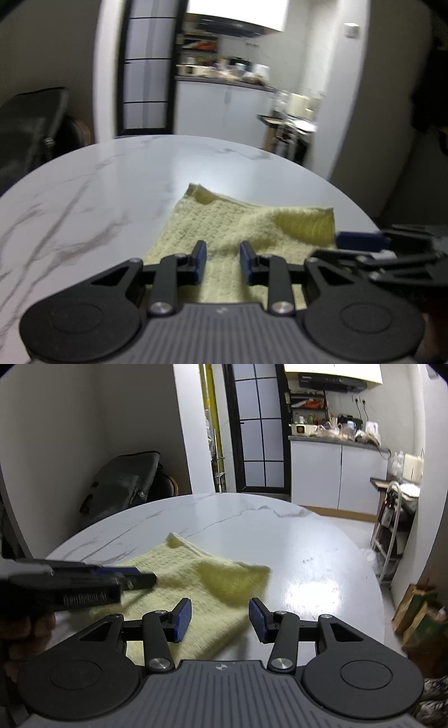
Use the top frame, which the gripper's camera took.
the round marble-veined desk seen at <112, 179> depth estimate: 0.247 m
lens-to-point at <62, 206> distance: 0.187 m
the point at <318, 141> vs the point at <225, 290> nearer: the point at <225, 290>
farther one between the point at <82, 77> and the point at <369, 156>: the point at <369, 156>
the point at <304, 76> distance from the point at <62, 206>: 2.732 m
depth of the point at <386, 110>: 0.846 m
the point at <304, 76> distance to camera: 2.108 m
